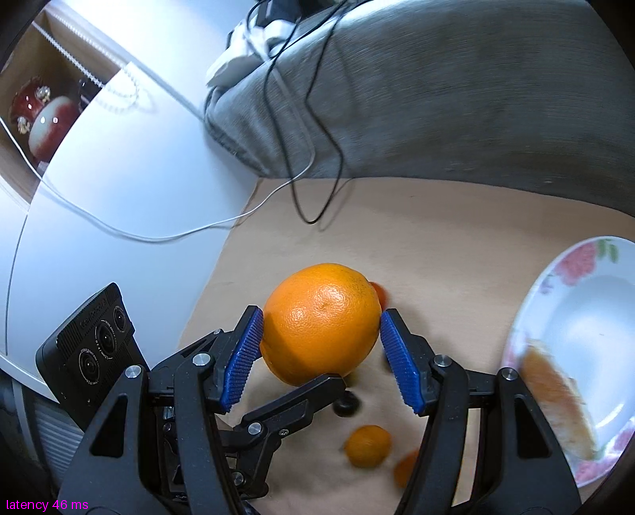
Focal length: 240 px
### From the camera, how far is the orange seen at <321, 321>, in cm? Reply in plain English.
It's 10.5 cm away.

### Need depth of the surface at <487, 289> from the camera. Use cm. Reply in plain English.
The surface at <487, 289> sits about 16.1 cm away.

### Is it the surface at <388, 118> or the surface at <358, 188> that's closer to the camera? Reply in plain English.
The nearer one is the surface at <388, 118>.

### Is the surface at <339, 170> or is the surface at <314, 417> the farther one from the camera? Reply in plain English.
It would be the surface at <339, 170>.

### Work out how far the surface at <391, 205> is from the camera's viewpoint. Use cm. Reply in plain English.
About 26.1 cm.

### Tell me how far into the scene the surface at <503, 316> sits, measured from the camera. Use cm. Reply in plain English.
The surface at <503, 316> sits about 14.3 cm away.

